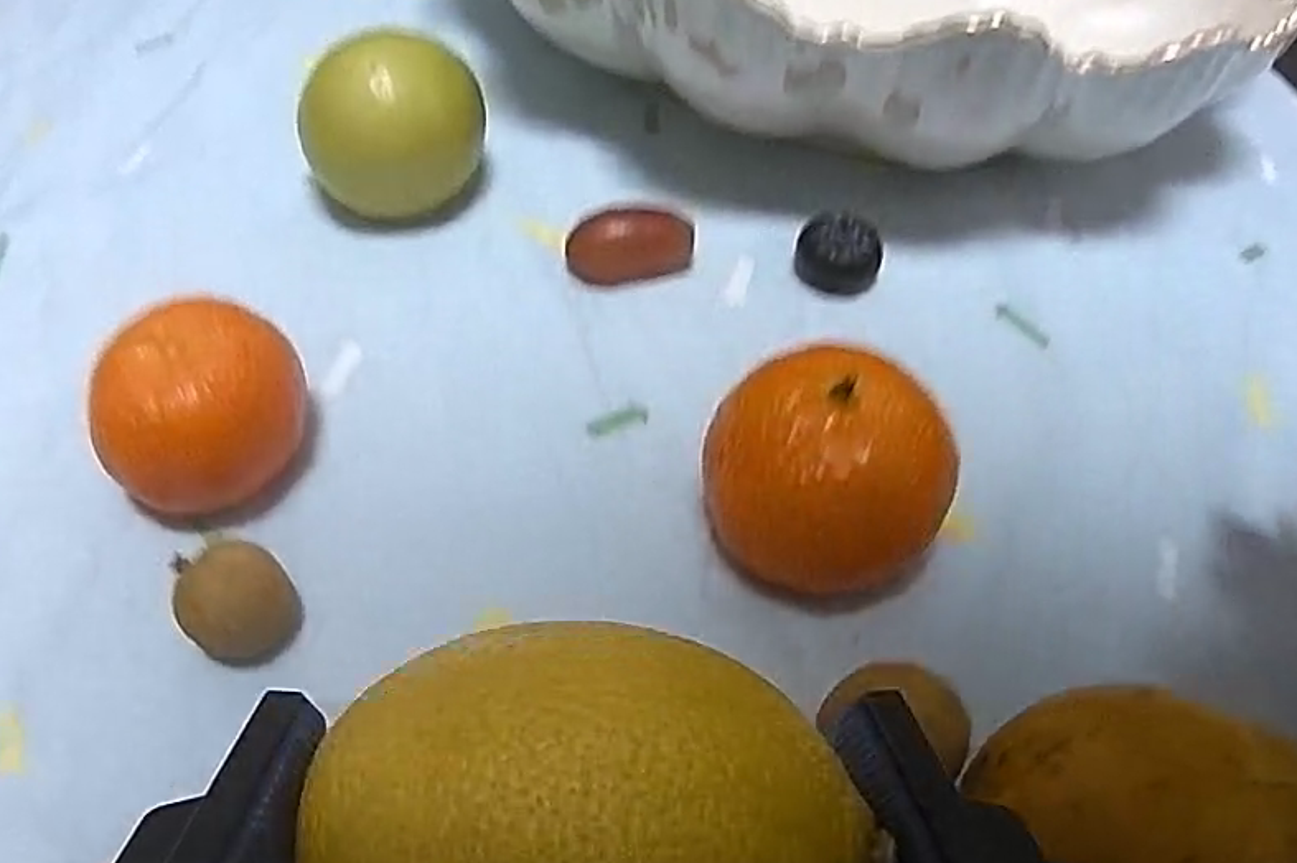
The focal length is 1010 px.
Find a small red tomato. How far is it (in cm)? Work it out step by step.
Position in the image: (630, 246)
Edges: (563, 250), (695, 241)
Size in the image = √((695 − 563)² + (250 − 241)²) = 132 px
Physical size ≈ 3.2 cm
Distance = focal length × physical size / size in the image = 1010 × 3.2 / 132 = 24.5 cm
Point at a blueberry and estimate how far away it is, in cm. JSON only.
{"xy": [841, 249], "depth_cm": 23.4}
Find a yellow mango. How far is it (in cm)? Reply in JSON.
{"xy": [1170, 806], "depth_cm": 12.5}
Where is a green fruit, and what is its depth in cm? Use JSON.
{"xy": [391, 125], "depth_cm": 23.1}
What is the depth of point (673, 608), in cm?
18.8
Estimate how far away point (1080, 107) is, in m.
0.212
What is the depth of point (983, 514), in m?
0.198
